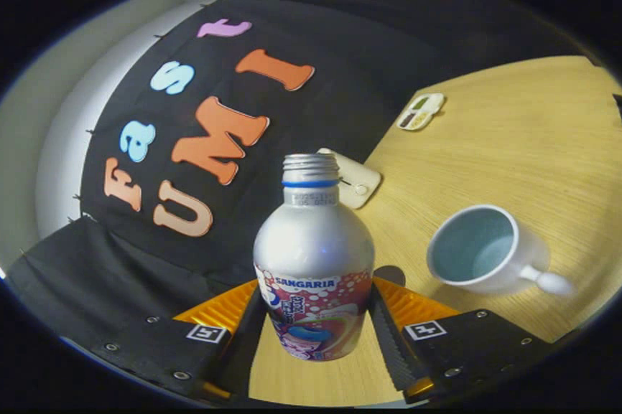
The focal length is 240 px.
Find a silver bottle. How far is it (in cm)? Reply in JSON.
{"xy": [313, 247], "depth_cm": 9.7}
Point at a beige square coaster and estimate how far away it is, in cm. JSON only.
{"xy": [358, 182], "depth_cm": 45.3}
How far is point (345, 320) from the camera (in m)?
0.11
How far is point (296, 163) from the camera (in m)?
0.10
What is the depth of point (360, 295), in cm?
10.7
